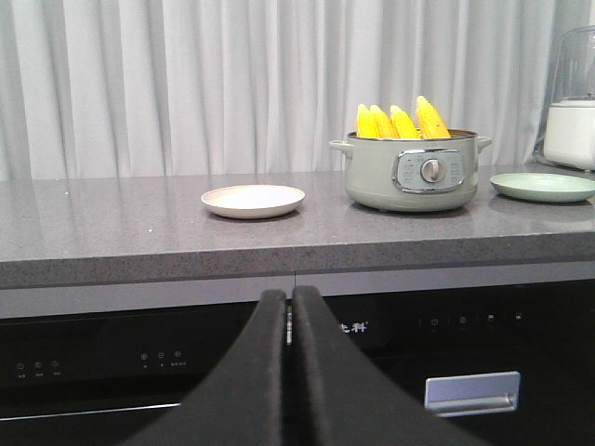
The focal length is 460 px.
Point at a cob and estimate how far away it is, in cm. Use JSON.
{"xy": [432, 127], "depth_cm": 89.1}
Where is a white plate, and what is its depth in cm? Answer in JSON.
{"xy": [251, 200], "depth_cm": 94.8}
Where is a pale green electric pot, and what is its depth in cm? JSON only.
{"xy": [405, 176], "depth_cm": 78.1}
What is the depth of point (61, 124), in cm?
121.8
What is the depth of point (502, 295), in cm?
73.0
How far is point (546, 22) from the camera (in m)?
1.26
